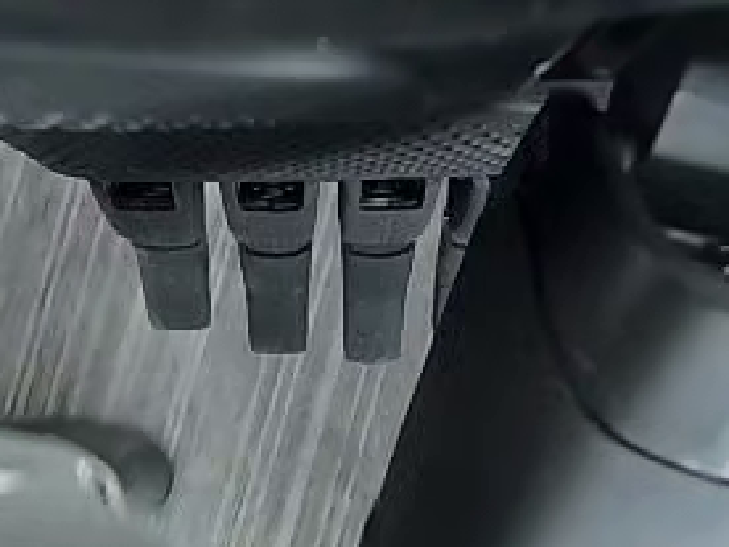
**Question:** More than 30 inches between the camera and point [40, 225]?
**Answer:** No

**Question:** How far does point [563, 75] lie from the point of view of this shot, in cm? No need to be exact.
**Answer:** 7

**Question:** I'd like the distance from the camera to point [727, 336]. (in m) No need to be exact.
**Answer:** 0.06

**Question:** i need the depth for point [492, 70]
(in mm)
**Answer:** 64

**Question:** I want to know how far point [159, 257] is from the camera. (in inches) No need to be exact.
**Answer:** 6

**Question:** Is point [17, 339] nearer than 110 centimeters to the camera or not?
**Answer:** Yes

